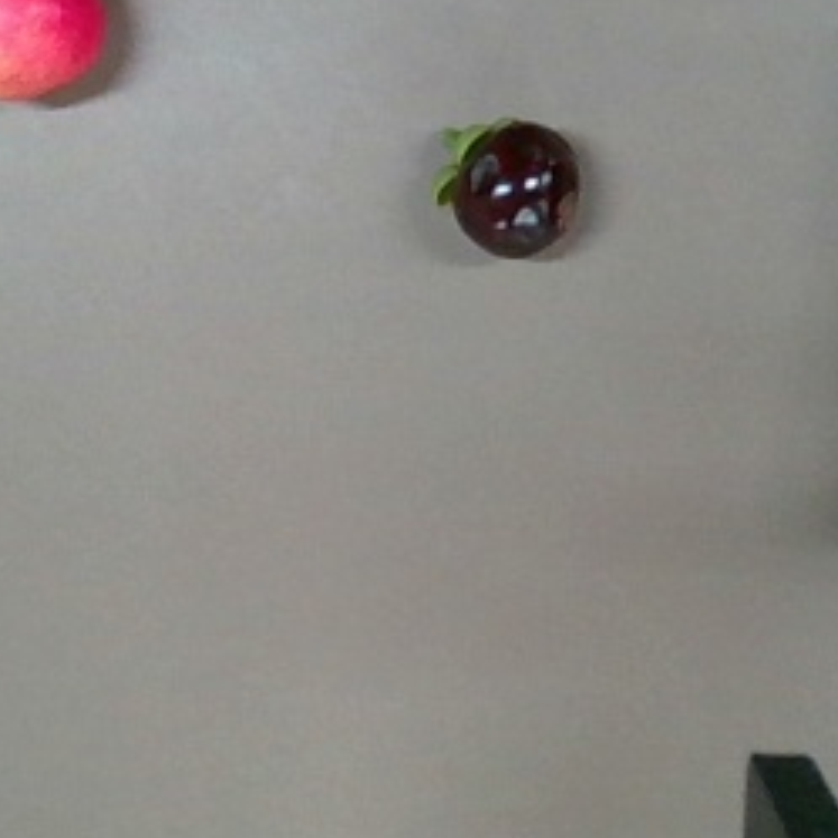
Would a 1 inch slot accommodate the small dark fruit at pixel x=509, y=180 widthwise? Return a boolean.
false
